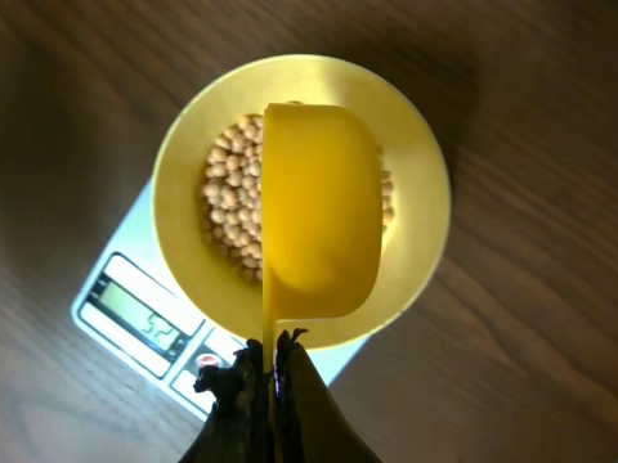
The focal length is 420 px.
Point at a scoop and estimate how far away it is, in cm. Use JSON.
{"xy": [321, 166], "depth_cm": 10.1}
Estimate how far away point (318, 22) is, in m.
0.233
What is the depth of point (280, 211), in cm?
9.8
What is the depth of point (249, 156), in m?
0.194
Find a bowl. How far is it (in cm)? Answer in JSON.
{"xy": [312, 79], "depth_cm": 16.6}
